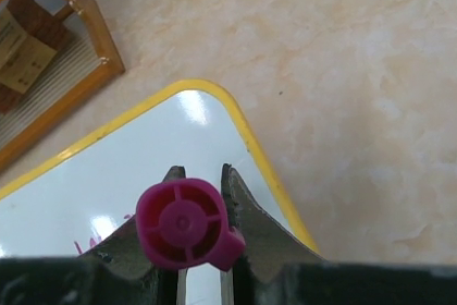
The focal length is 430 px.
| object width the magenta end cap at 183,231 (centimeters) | 1.6 |
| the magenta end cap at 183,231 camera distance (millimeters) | 76 |
